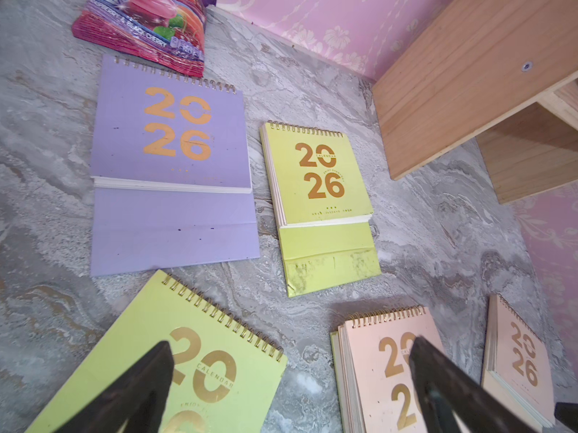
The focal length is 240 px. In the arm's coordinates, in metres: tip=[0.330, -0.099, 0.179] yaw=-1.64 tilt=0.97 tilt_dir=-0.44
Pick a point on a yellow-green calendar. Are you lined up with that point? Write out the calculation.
Yellow-green calendar: pixel (229, 366)
Going straight down, the gripper lands at: (213, 335)
Offset right in the picture ≈ 0.017 m
Offset up in the picture ≈ -0.024 m
Picture right, in the arm's axes = (cos(yaw), sin(yaw)) = (cos(-1.64), sin(-1.64)) = (-0.069, -0.998)
Picture up, in the arm's axes = (-sin(yaw), cos(yaw)) = (0.998, -0.069)
Move = offset right × picture right + offset up × picture up = 0.017 × (-0.069, -0.998) + (-0.024) × (0.998, -0.069) = (-0.025, -0.015) m
New position = tip + move = (0.330, -0.099) + (-0.025, -0.015) = (0.305, -0.114) m
Distance to move = √((-0.025)² + (-0.015)²) = 0.029 m
Lined up (within 0.02 m)? 0.029 ≥ 0.02, so no
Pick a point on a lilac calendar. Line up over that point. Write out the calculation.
Lilac calendar: pixel (169, 134)
Going straight down, the gripper lands at: (213, 335)
Offset right in the picture ≈ -0.070 m
Offset up in the picture ≈ 0.185 m
Picture right, in the arm's axes = (cos(yaw), sin(yaw)) = (cos(-1.64), sin(-1.64)) = (-0.069, -0.998)
Picture up, in the arm's axes = (-sin(yaw), cos(yaw)) = (0.998, -0.069)
Move = offset right × picture right + offset up × picture up = -0.070 × (-0.069, -0.998) + 0.185 × (0.998, -0.069) = (0.189, 0.057) m
New position = tip + move = (0.330, -0.099) + (0.189, 0.057) = (0.519, -0.042) m
Distance to move = √(0.189² + 0.057²) = 0.197 m
Already lined up (within 0.02 m)? 0.197 ≥ 0.02, so no
